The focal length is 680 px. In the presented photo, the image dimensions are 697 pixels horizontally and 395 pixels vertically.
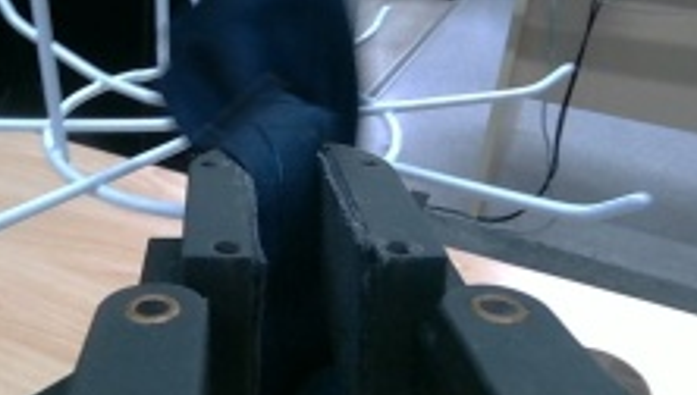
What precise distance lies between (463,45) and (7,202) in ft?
7.521

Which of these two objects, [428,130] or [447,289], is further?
[428,130]

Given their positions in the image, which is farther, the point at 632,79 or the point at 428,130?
the point at 428,130

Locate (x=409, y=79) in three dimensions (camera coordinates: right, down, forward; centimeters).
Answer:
(19.3, -39.3, 231.9)

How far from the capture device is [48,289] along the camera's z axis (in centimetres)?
41.2

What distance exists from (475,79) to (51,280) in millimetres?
2069

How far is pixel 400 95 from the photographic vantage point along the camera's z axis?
2205 millimetres

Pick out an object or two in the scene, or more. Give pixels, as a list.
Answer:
- white hooks (23, 126)
- dark bow tie (268, 92)

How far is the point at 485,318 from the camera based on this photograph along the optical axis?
0.239ft

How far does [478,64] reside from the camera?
245.4cm

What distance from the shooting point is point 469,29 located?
9.042 ft

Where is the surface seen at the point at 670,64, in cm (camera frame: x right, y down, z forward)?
(58.7, -25.1, 137.4)

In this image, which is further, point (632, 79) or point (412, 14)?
point (412, 14)

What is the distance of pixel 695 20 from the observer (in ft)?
4.332

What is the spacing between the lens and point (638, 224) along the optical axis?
1.733 m

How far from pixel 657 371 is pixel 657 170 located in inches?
65.67

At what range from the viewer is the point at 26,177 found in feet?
1.690
